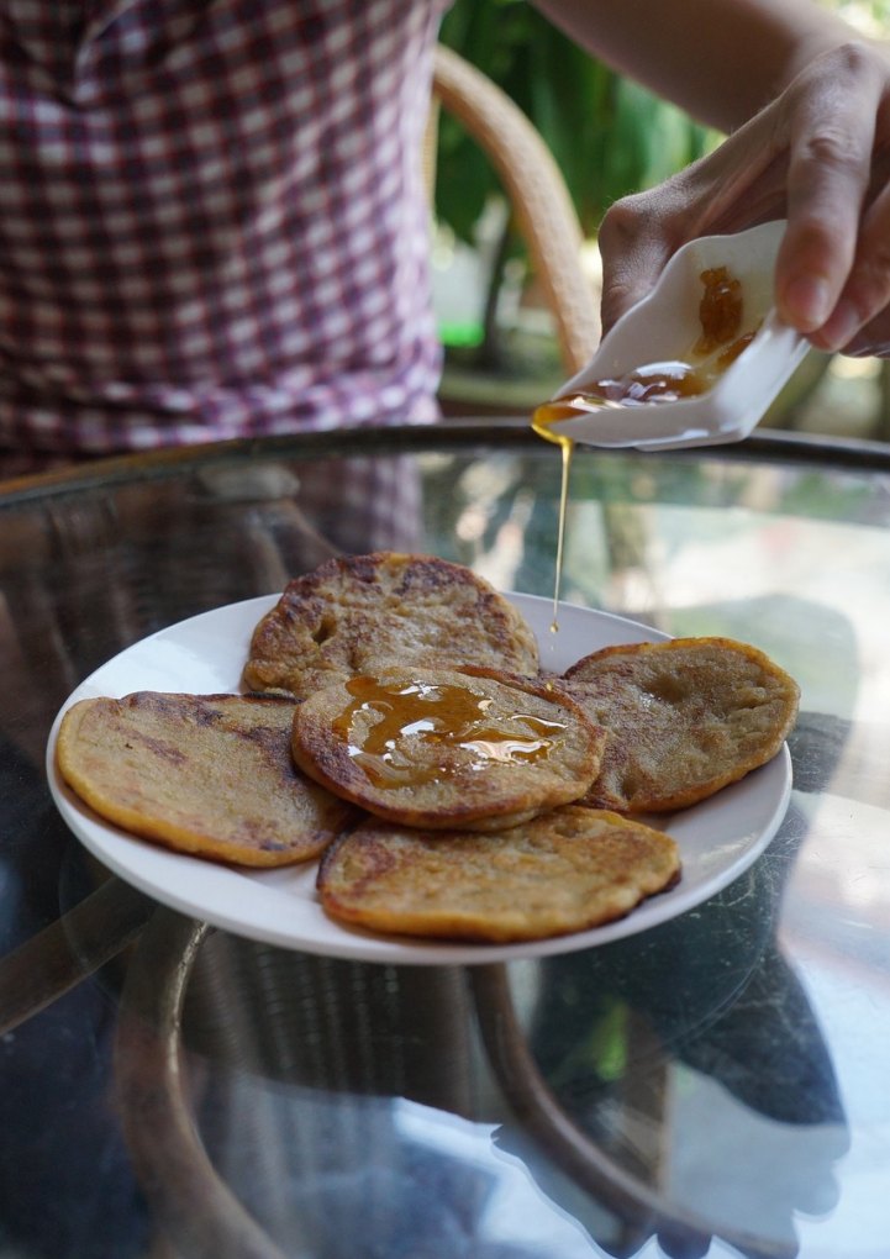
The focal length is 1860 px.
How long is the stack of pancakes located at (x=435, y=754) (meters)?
0.237 meters
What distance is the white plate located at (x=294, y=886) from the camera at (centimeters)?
57.1 centimeters
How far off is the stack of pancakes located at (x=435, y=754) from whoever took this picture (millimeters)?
601 millimeters
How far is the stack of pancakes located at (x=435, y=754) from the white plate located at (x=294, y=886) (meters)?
0.065 meters
